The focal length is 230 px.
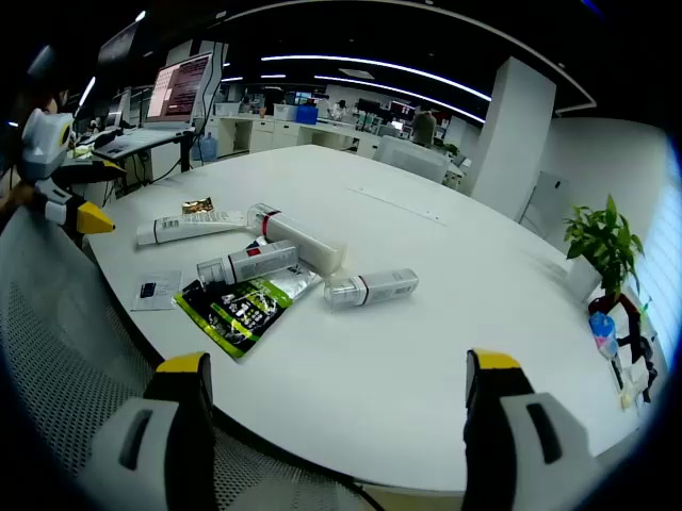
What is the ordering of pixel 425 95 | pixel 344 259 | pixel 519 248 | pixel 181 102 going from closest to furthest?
1. pixel 344 259
2. pixel 181 102
3. pixel 519 248
4. pixel 425 95

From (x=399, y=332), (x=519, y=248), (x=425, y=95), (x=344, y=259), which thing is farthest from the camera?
(x=425, y=95)

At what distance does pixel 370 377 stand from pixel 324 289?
0.112m

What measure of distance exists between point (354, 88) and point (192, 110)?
225.67 inches

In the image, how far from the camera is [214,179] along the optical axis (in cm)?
49.5

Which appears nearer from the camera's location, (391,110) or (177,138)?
(177,138)

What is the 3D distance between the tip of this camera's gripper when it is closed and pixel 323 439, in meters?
0.090

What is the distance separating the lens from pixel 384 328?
23.6 centimetres

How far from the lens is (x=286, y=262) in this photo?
26.3 centimetres

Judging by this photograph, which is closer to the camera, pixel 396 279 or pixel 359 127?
pixel 396 279

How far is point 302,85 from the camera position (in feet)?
14.565

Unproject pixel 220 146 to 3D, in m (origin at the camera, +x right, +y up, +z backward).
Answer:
(-1.945, 1.780, -3.003)

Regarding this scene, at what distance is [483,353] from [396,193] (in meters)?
0.635

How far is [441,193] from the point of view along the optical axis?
841 mm

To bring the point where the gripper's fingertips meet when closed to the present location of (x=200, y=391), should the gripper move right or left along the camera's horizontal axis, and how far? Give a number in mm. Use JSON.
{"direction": "left", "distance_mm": 65}

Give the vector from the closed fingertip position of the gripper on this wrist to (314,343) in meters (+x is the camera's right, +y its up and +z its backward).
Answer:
(-0.034, -0.031, -0.077)

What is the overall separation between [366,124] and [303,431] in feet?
17.415

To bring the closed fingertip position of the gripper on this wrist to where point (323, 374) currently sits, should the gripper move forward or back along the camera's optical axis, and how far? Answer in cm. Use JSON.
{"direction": "forward", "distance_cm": 5.2}

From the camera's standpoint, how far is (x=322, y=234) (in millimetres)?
299

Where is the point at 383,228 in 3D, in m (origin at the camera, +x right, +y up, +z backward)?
(0.089, 0.052, -0.439)

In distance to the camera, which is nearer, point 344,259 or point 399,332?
point 399,332

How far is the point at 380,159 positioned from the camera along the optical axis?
3.970 ft

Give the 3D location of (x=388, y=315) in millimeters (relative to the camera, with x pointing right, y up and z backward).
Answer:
(59, -72, -254)

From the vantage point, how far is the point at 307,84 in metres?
4.475

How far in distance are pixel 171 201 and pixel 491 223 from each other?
3.285 feet

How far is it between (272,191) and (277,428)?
464 mm

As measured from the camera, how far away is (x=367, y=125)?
439.7 cm
